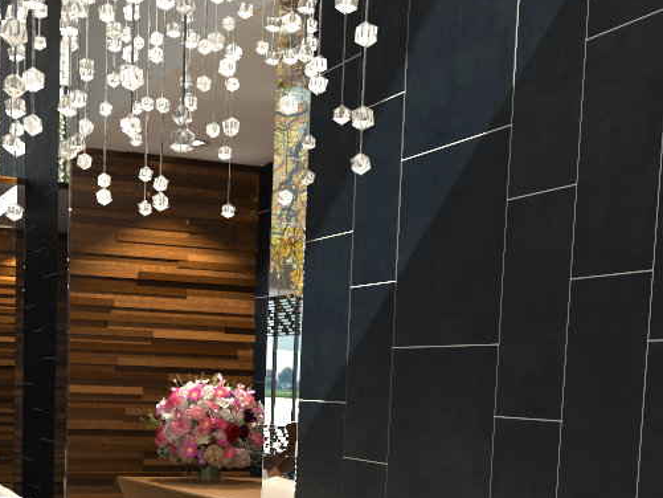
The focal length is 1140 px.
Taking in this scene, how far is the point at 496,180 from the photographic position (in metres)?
3.15

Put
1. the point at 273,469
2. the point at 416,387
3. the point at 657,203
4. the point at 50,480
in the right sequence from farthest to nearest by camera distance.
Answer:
1. the point at 50,480
2. the point at 273,469
3. the point at 416,387
4. the point at 657,203

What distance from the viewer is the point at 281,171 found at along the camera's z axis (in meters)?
4.41

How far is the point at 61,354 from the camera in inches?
290

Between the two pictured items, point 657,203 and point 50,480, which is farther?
point 50,480

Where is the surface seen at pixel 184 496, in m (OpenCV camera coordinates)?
(-0.93, 1.55, 7.12)

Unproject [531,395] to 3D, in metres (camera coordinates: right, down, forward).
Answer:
(0.50, 0.37, 2.91)

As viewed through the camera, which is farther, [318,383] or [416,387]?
[318,383]

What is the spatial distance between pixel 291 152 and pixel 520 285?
1.54 meters

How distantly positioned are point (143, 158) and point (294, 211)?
3.50 m

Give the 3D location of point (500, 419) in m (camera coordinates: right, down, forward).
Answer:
(0.44, 0.44, 3.01)

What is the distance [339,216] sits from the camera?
13.0 feet

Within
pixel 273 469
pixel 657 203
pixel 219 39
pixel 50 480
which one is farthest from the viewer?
pixel 50 480

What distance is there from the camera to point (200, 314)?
7681 mm

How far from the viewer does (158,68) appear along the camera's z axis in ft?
19.2

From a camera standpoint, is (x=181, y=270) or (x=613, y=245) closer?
(x=613, y=245)

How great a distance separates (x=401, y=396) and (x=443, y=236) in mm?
494

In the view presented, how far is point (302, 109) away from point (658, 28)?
1.80 meters

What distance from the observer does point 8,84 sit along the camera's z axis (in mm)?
2150

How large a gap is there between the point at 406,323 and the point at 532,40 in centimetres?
87

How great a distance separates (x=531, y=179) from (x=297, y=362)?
4.62 feet

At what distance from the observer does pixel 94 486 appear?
23.7 feet

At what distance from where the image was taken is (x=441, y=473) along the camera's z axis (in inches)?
127
